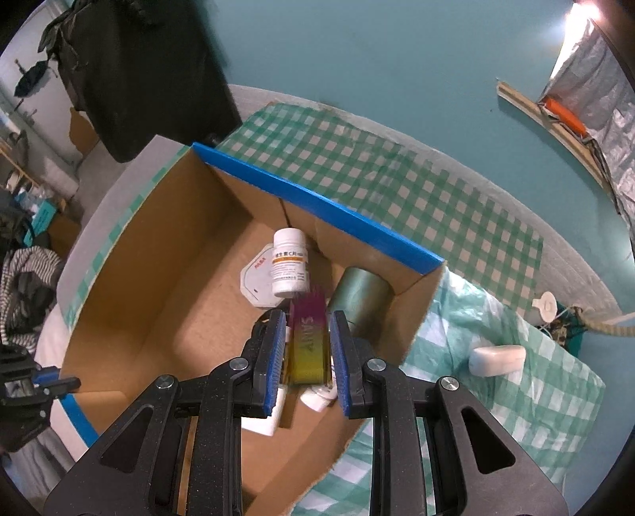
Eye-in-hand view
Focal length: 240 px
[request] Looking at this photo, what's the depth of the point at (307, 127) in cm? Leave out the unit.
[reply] 77.7
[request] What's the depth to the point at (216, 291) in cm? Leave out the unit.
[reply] 25.4
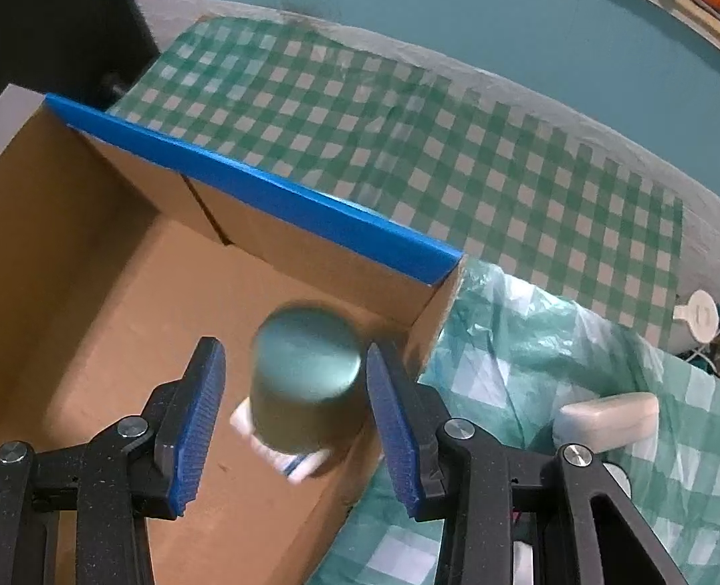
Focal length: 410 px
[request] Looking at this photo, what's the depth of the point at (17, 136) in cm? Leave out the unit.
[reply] 14.7
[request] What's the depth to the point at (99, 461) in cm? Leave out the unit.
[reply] 6.4
